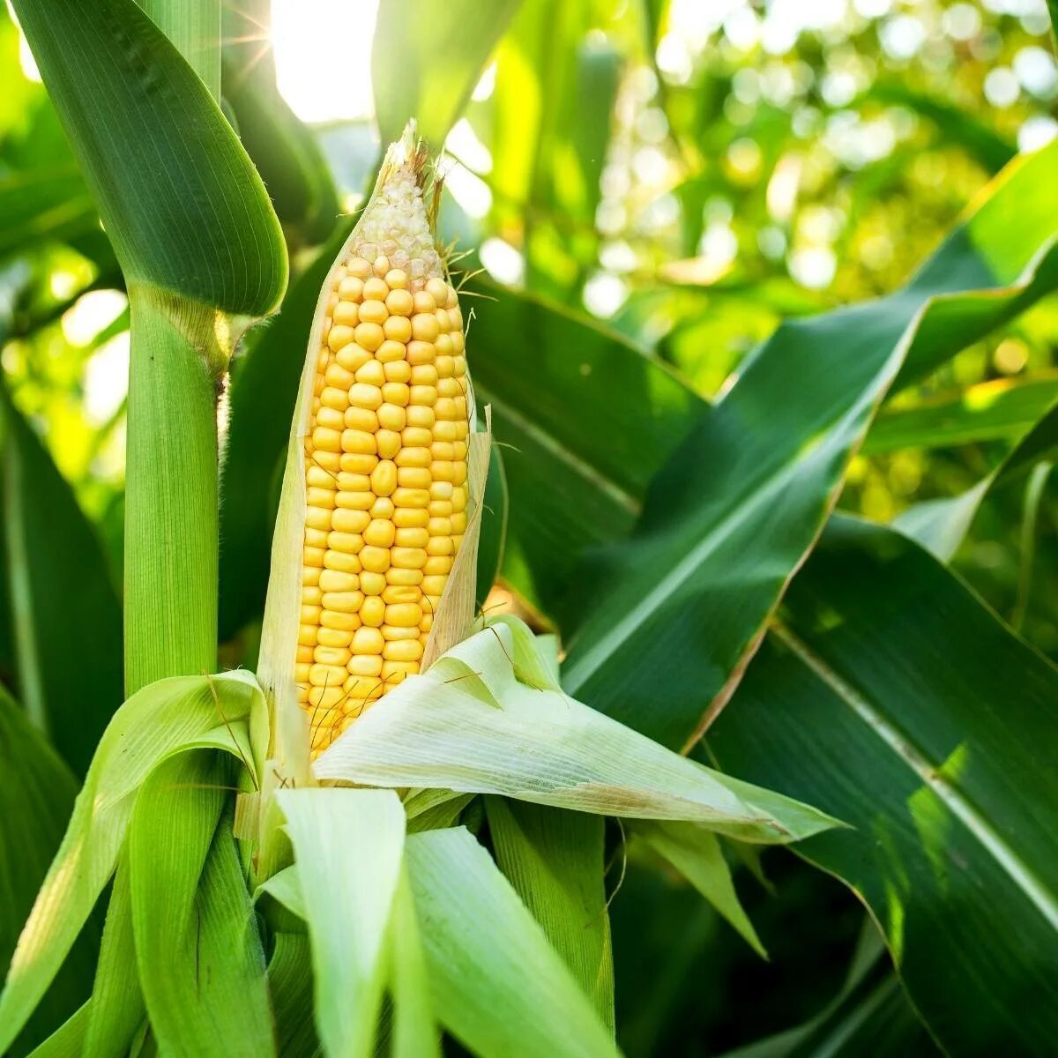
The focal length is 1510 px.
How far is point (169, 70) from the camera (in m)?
0.405
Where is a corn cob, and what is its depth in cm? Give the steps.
Pixel: (379, 459)
Endpoints: (319, 751), (413, 150)
Size in pixels = sqrt((413 - 319)^2 + (751 - 150)^2) = 608 px
Real size: about 17.0 cm
Distance = focal length * real size / size in pixels = 1510 * 17.0 / 608 = 42.2 cm
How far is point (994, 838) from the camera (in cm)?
50.1
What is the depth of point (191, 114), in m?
0.409
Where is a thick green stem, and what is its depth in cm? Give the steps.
Pixel: (169, 494)
Endpoints: (169, 301), (169, 675)
Size in pixels = 675 - 301 = 374 px
Real size: about 10.5 cm
Distance = focal length * real size / size in pixels = 1510 * 10.5 / 374 = 42.4 cm
